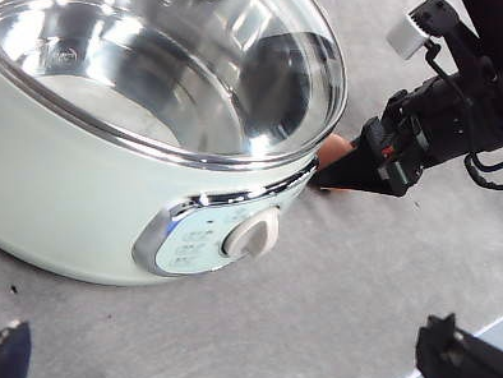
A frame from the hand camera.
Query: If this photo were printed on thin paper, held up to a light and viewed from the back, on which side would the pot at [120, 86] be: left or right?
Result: right
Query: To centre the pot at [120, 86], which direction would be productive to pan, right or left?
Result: left
